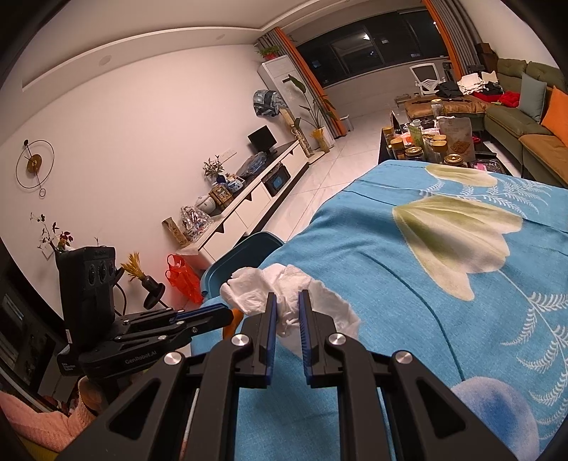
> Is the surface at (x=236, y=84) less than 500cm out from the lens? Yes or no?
yes
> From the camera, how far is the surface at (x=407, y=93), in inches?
The surface at (x=407, y=93) sits about 120.7in away.
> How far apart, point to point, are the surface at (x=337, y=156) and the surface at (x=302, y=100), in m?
Approximately 1.147m.
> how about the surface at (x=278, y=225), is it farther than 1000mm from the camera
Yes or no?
yes
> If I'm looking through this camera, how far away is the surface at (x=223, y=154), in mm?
2203mm.
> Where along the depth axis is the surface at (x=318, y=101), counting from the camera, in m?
Roughly 2.954m.
